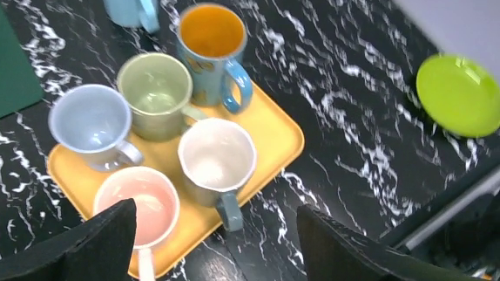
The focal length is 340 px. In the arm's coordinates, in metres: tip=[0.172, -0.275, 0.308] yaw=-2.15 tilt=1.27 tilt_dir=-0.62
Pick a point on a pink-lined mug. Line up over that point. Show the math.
Pink-lined mug: at (145, 185)
Where the gripper would land: (190, 274)
Gap right in the image ~ -0.059 m
Gap up in the image ~ 0.093 m
Image right, in the arm's axes = (cos(yaw), sin(yaw)) = (cos(-2.15), sin(-2.15)) = (-0.547, -0.837)
Image up, in the arm's axes = (-sin(yaw), cos(yaw)) = (0.837, -0.547)
Move = gap right * image right + gap up * image up = -0.059 * (-0.547, -0.837) + 0.093 * (0.837, -0.547) = (0.110, -0.001) m
Goal = tip + move = (0.172, -0.275) + (0.110, -0.001) = (0.282, -0.276) m
Length of the move = sqrt(0.110**2 + (-0.001)**2) = 0.110 m
Already lined up (within 0.02 m)? 0.110 >= 0.02, so no
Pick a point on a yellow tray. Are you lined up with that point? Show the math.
Yellow tray: at (277, 135)
Where the gripper would land: (190, 274)
Gap right in the image ~ 0.118 m
Gap up in the image ~ 0.196 m
Image right, in the arm's axes = (cos(yaw), sin(yaw)) = (cos(-2.15), sin(-2.15)) = (-0.547, -0.837)
Image up, in the arm's axes = (-sin(yaw), cos(yaw)) = (0.837, -0.547)
Move = gap right * image right + gap up * image up = 0.118 * (-0.547, -0.837) + 0.196 * (0.837, -0.547) = (0.100, -0.206) m
Goal = tip + move = (0.172, -0.275) + (0.100, -0.206) = (0.272, -0.481) m
Length of the move = sqrt(0.100**2 + (-0.206)**2) = 0.229 m
Lined up (within 0.02 m)? 0.229 >= 0.02, so no
